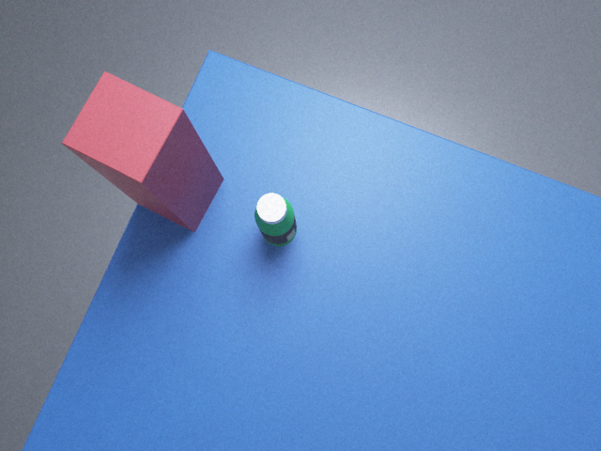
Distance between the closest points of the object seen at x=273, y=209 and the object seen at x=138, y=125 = 6.7 cm
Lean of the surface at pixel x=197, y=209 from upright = 0 deg
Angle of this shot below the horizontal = 79 deg
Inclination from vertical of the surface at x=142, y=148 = 90 deg
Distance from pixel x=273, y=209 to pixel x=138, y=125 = 16.8 cm
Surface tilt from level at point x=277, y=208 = 0 deg
